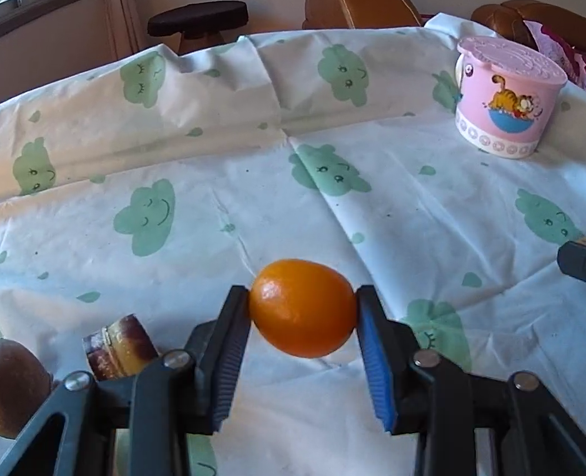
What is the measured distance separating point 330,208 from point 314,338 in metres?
0.112

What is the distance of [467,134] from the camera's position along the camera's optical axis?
0.262 m

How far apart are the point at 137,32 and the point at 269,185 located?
221.2 centimetres

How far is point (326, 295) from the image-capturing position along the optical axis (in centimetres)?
10.8

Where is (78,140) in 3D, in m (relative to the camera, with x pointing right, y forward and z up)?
(-0.178, 0.231, 0.076)

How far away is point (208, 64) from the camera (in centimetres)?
25.8

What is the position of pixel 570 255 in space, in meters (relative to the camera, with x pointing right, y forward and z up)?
(0.150, 0.139, -0.013)

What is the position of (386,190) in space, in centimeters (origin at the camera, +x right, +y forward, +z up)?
(6.2, 21.7, 3.1)

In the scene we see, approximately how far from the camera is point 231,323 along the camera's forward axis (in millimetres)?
97

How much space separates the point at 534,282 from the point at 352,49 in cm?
24.9

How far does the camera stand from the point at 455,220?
0.646ft

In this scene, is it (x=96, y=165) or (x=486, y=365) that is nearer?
(x=486, y=365)

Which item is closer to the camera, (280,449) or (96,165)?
(280,449)

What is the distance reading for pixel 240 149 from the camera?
0.255 m

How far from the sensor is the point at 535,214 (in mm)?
199

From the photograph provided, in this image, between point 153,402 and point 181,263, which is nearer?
point 153,402

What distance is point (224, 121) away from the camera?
0.252 m

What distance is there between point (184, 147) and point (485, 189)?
0.231 metres

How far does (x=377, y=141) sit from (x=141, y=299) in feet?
0.672

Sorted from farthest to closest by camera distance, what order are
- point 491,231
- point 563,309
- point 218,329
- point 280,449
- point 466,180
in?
point 466,180, point 491,231, point 563,309, point 280,449, point 218,329

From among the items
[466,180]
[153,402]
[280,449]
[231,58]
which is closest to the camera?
[153,402]

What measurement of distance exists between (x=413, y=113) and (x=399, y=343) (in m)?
0.260

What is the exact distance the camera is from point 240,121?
25.5cm
